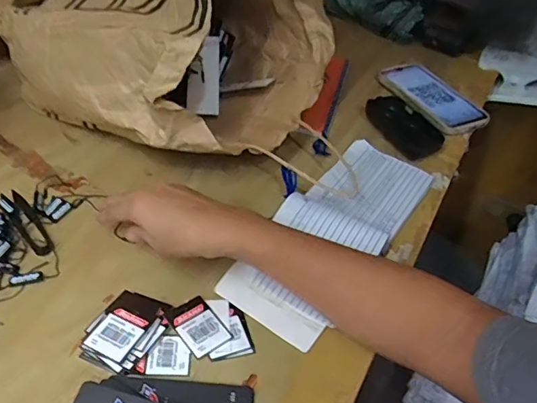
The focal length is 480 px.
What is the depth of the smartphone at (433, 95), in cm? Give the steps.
Edge pixels: (386, 68), (474, 130)
Real size parallel to the image plane ≈ 14.7 cm
Size in pixels = √((474 − 386)² + (130 − 68)²) = 108 px
Distance = focal length × real size / size in pixels = 480 × 14.7 / 108 = 65.3 cm
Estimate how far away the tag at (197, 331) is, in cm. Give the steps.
Edge pixels: (181, 305), (215, 349)
Real size parallel to the image plane ≈ 4.7 cm
Size in pixels = √((215 − 181)² + (349 − 305)²) = 56 px
Distance = focal length × real size / size in pixels = 480 × 4.7 / 56 = 40.3 cm
